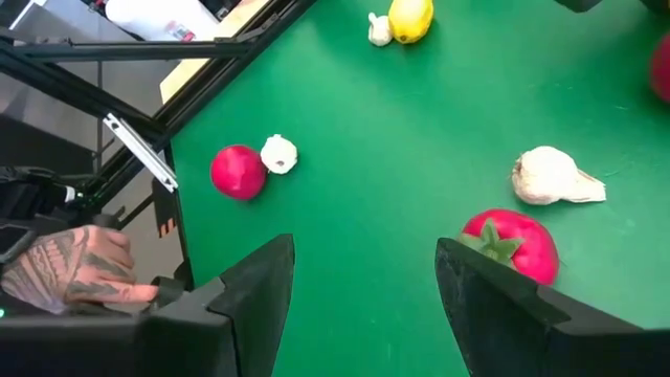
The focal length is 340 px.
Prompt: After swapping the lemon with the white garlic bulb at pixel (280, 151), is the lemon on the left or right side of the white garlic bulb, as seen by the camera?
Response: Left

Prompt: Turn the image a quarter turn anticlockwise: which of the lemon or the white garlic bulb is then nearer the right-hand edge?
Response: The white garlic bulb

Prompt: Suppose a straight sweep across the picture passes the white garlic bulb and then the lemon. Does it end on the right or left side?
Response: Right

